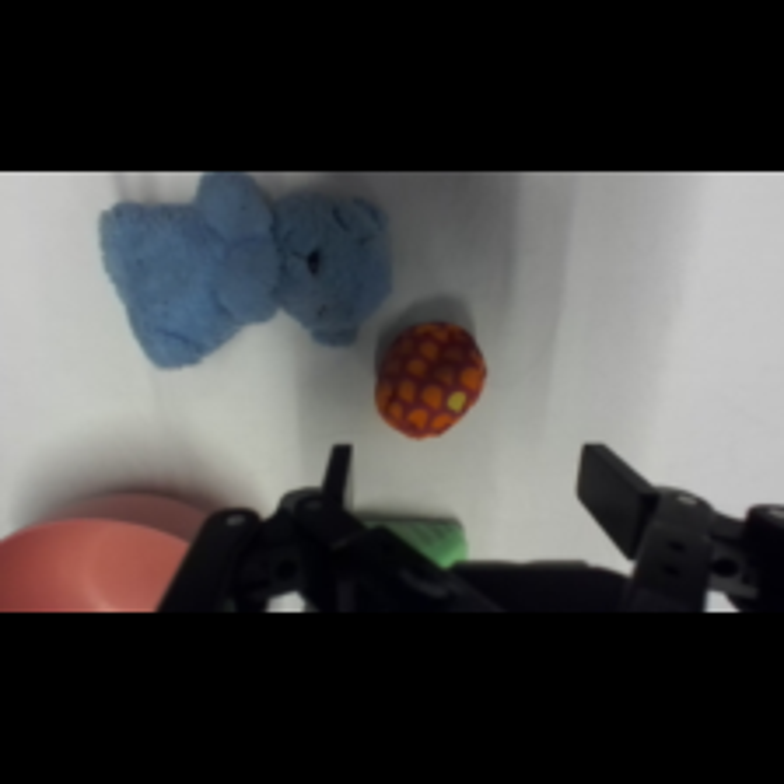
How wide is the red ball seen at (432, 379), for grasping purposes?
approximately 5.5 cm
